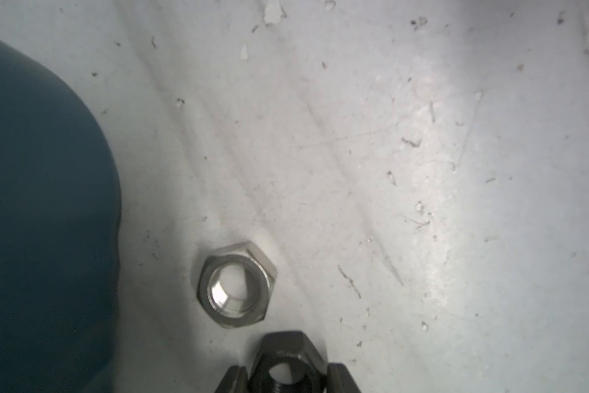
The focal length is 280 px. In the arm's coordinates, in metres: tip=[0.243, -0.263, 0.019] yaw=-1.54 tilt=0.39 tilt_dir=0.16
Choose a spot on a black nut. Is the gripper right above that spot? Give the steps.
Black nut: at (285, 383)
Going straight down, the gripper lands at: (276, 373)
Error right in the image ≈ 0.003 m
Error up in the image ≈ -0.005 m
Image right, in the arm's axes = (cos(yaw), sin(yaw)) = (cos(-1.54), sin(-1.54)) = (0.031, -1.000)
Image up, in the arm's axes = (-sin(yaw), cos(yaw)) = (1.000, 0.031)
Move = error right × image right + error up × image up = 0.003 × (0.031, -1.000) + (-0.005) × (1.000, 0.031) = (-0.005, -0.003) m
Goal = tip + move = (0.243, -0.263) + (-0.005, -0.003) = (0.238, -0.266) m
Distance to move = √((-0.005)² + (-0.003)²) = 0.006 m
Lined up (within 0.02 m)? 0.006 < 0.02, so yes
